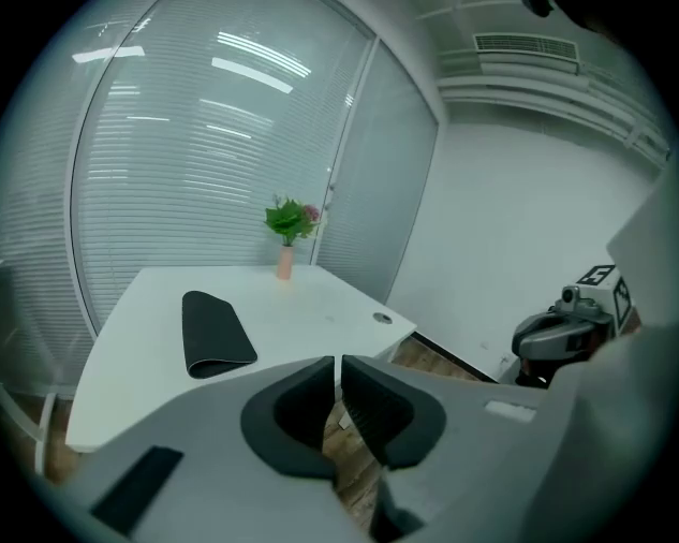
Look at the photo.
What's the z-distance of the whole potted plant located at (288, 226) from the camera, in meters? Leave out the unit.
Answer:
0.510
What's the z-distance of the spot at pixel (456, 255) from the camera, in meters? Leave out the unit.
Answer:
1.391
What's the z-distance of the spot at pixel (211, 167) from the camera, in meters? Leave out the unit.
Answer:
0.449
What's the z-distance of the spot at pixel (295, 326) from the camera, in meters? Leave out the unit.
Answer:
0.383
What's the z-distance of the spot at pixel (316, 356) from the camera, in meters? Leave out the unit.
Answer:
0.312
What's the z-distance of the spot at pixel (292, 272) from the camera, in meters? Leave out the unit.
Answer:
0.726
